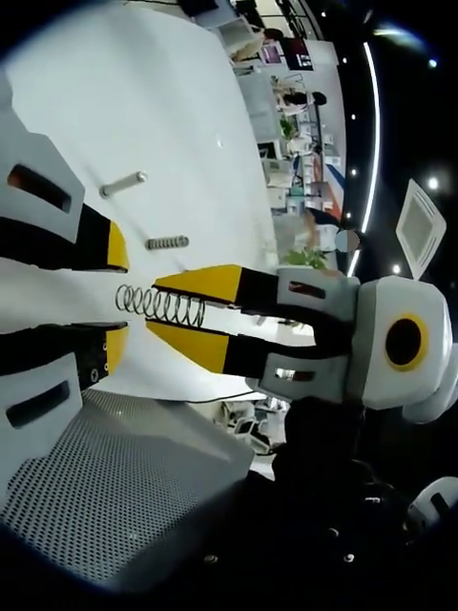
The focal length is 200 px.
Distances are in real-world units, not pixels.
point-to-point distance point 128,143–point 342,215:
530 cm
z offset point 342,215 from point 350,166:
90 cm
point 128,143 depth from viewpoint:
17 cm
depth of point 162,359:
29 cm
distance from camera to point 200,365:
10 cm
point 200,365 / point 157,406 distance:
24 cm
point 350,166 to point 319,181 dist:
93 cm
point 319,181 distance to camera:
346 cm
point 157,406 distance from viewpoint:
28 cm
